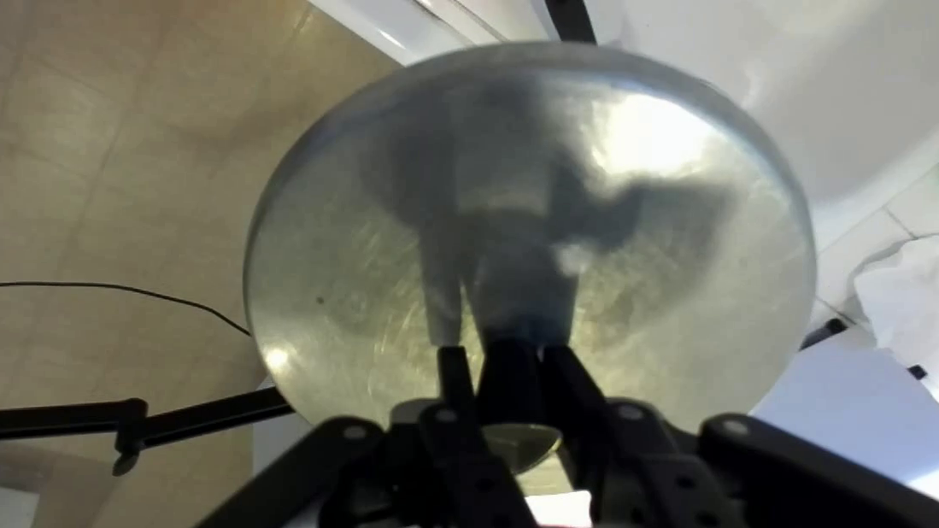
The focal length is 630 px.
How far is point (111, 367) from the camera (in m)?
1.856
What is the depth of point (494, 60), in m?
0.131
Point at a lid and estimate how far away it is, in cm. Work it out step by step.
Location: (528, 231)
Endpoints: (249, 228), (813, 240)
Size in the image = sqrt((813 - 249)**2 + (240 - 228)**2) = 564 px
Real size ~ 13.5 cm
Distance from the camera = focal length * real size / size in the image = 630 * 13.5 / 564 = 15.1 cm
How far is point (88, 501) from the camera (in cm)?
227.5
